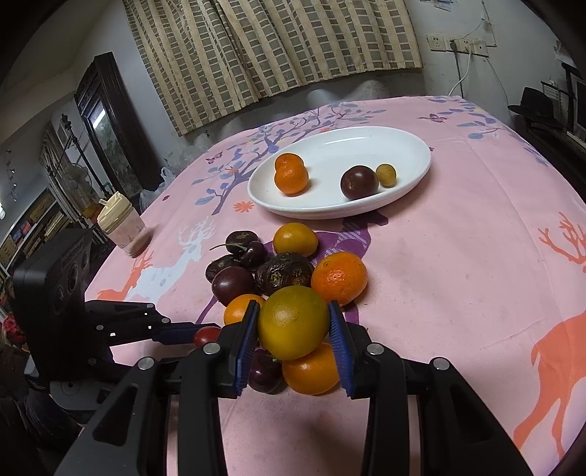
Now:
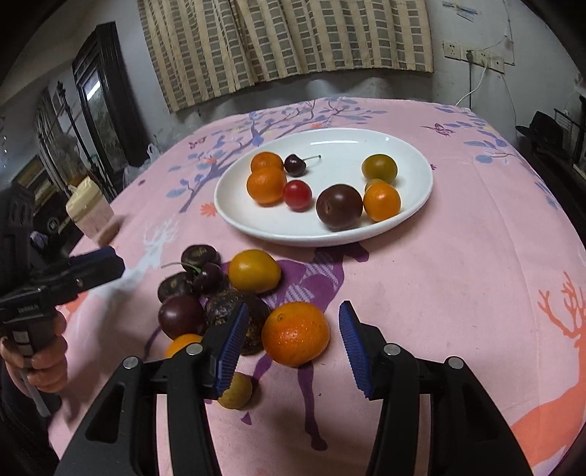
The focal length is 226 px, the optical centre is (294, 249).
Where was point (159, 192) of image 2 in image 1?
[186, 202]
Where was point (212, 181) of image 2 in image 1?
[238, 185]
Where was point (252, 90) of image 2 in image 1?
[256, 107]
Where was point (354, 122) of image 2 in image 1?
[358, 123]
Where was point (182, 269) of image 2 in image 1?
[227, 252]
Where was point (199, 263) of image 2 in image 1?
[244, 243]
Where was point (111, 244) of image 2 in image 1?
[145, 251]
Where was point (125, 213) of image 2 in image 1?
[155, 224]
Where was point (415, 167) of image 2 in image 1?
[415, 148]
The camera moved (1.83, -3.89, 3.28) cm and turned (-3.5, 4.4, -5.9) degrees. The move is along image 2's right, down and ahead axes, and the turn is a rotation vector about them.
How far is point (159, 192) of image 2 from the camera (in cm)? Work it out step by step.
In image 1: (186, 202)
Lens distortion: too large to triangulate
Depth ≈ 38.2 cm
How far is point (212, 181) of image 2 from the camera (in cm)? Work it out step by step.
In image 1: (238, 185)
Lens distortion: too large to triangulate
Depth ≈ 34.2 cm
